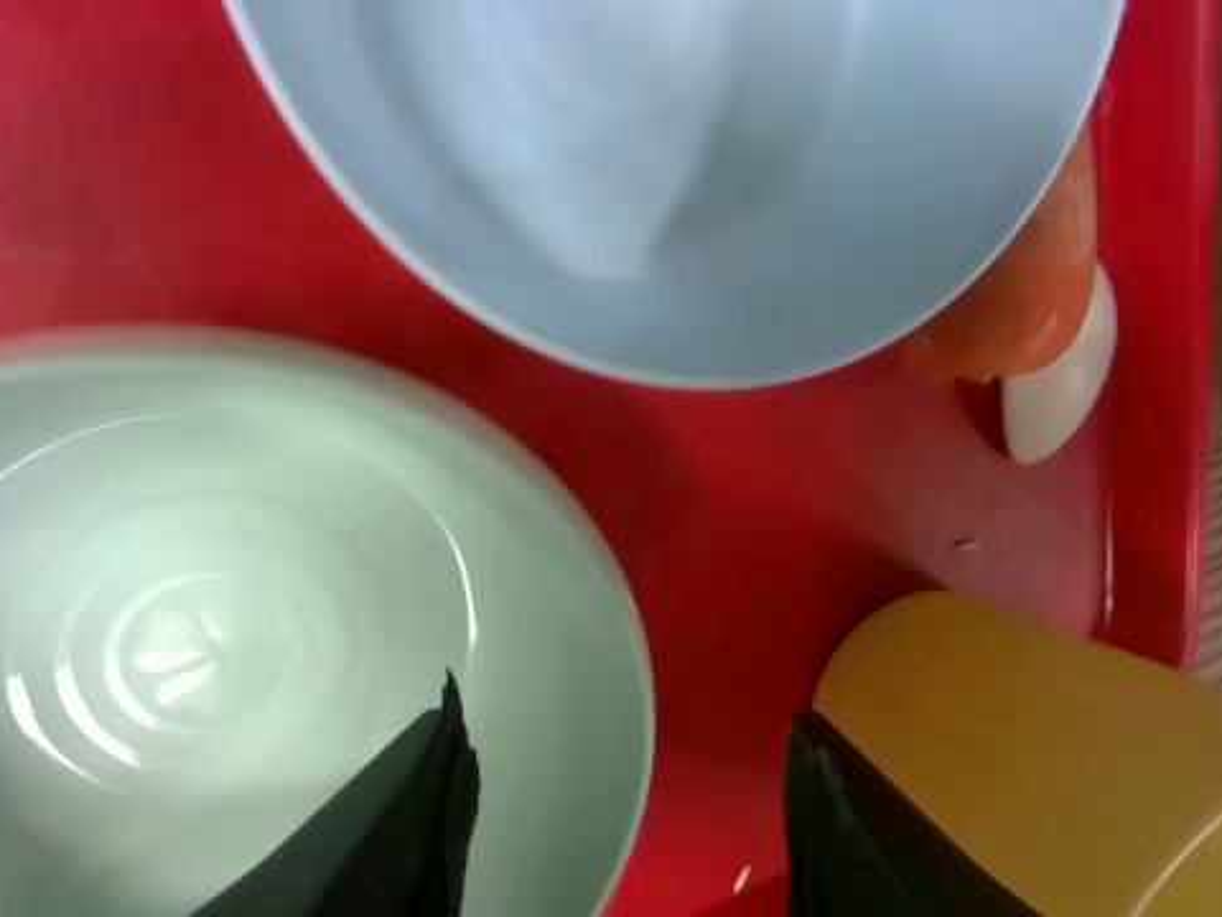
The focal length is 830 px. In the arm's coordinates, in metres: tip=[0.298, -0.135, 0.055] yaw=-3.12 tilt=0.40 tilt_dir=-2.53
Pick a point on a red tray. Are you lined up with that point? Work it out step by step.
Red tray: pixel (64, 179)
Where the gripper would land: (526, 591)
Offset right in the image ~ -0.064 m
Offset up in the image ~ 0.065 m
Image right, in the arm's axes = (cos(yaw), sin(yaw)) = (cos(-3.12), sin(-3.12)) = (-1.000, -0.022)
Image up, in the arm's axes = (-sin(yaw), cos(yaw)) = (0.022, -1.000)
Move = offset right * image right + offset up * image up = -0.064 * (-1.000, -0.022) + 0.065 * (0.022, -1.000) = (0.065, -0.064) m
New position = tip + move = (0.298, -0.135) + (0.065, -0.064) = (0.363, -0.199) m
Length of the move = sqrt(0.065**2 + (-0.064)**2) = 0.091 m
Lined up (within 0.02 m)? 0.091 >= 0.02, so no
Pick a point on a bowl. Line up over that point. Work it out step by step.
Bowl: pixel (179, 538)
Where the gripper would land: (526, 591)
Offset right in the image ~ -0.055 m
Offset up in the image ~ 0.010 m
Image right, in the arm's axes = (cos(yaw), sin(yaw)) = (cos(-3.12), sin(-3.12)) = (-1.000, -0.022)
Image up, in the arm's axes = (-sin(yaw), cos(yaw)) = (0.022, -1.000)
Move = offset right * image right + offset up * image up = -0.055 * (-1.000, -0.022) + 0.010 * (0.022, -1.000) = (0.055, -0.009) m
New position = tip + move = (0.298, -0.135) + (0.055, -0.009) = (0.353, -0.144) m
Length of the move = sqrt(0.055**2 + (-0.009)**2) = 0.056 m
Lined up before moving (within 0.02 m)? 0.056 >= 0.02, so no
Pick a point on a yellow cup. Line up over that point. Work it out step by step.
Yellow cup: pixel (1134, 793)
Where the gripper would land: (526, 591)
Offset right in the image ~ 0.076 m
Offset up in the image ~ -0.019 m
Image right, in the arm's axes = (cos(yaw), sin(yaw)) = (cos(-3.12), sin(-3.12)) = (-1.000, -0.022)
Image up, in the arm's axes = (-sin(yaw), cos(yaw)) = (0.022, -1.000)
Move = offset right * image right + offset up * image up = 0.076 * (-1.000, -0.022) + (-0.019) * (0.022, -1.000) = (-0.076, 0.017) m
New position = tip + move = (0.298, -0.135) + (-0.076, 0.017) = (0.222, -0.118) m
Length of the move = sqrt((-0.076)**2 + 0.017**2) = 0.078 m
Lined up before moving (within 0.02 m)? 0.078 >= 0.02, so no
